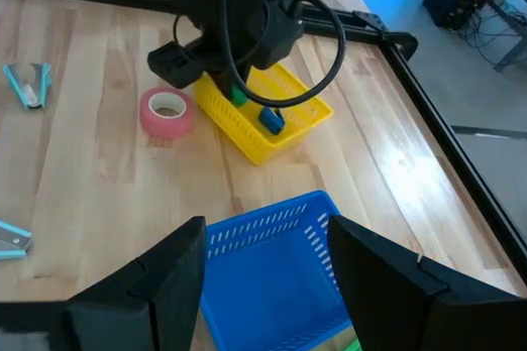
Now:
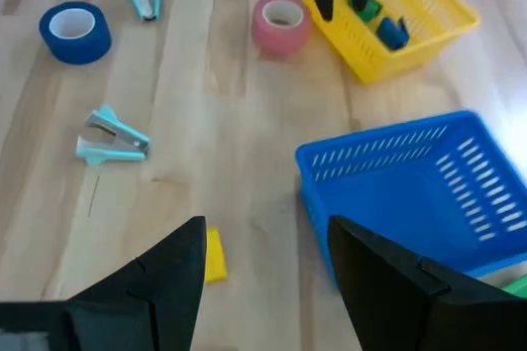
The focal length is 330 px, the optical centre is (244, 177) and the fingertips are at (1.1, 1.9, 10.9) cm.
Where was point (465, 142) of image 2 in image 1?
[322, 215]
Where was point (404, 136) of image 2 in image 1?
[274, 215]
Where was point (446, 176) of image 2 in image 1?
[313, 243]
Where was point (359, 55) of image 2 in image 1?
[248, 143]
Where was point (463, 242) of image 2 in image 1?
[324, 304]
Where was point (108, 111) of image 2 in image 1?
out of view
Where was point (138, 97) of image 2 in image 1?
[19, 189]
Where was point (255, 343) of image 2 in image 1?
out of view
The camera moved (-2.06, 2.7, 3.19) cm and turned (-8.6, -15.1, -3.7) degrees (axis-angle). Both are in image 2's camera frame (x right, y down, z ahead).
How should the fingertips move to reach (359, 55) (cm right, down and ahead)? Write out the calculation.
In image 1: (248, 143)
Lens distortion: small
Without the rotation = (248, 143) rotated by (8.6, 15.1, 3.7) degrees = (343, 92)
Parallax in y = 92 - 55 = 37 px
Pixels from centre = 92 - 177 = -85 px
Depth = (focal length * move down - pixels from centre * move ahead) / parallax = (330 * 2.7 - (-85) * 3.19) / 37 = (891 - (-271.15)) / 37 = 1162.15 / 37 = 31.4 cm
Right of the camera ≈ 11.1 cm
Down from the camera ≈ -11.7 cm
Offset = (right, down, depth) - fingertips = (11.1, -11.7, 31.4) - (1.1, 1.9, 10.9) = (10.0, -13.6, 20.5) cm
Between the fingers? no
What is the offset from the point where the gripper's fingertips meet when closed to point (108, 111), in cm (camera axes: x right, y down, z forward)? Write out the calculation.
In image 1: out of view, so can't triangulate
Depth by eye ≈ 27.0 cm
Right of the camera = (x - centre x) * depth / focal length = (108 - 244) * 27.0 / 330 = -11.1 cm
Down from the camera = (y - centre y) * depth / focal length = (111 - 177) * 27.0 / 330 = -5.4 cm
Offset = (right, down, depth) - fingertips = (-11.1, -5.4, 27.0) - (1.1, 1.9, 10.9) = (-12.2, -7.3, 16.1) cm
Between the fingers? no
